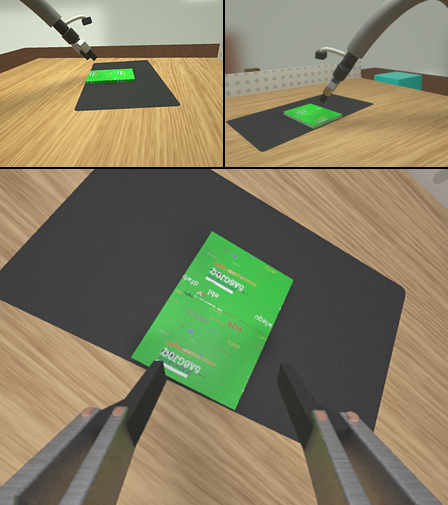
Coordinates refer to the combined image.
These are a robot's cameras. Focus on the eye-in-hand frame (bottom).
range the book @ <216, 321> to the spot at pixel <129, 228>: 17.0 cm.
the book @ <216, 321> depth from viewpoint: 21.4 cm.
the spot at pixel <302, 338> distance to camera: 24.5 cm.
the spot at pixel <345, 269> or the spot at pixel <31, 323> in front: The spot at pixel <31, 323>.
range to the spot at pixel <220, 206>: 25.5 cm.
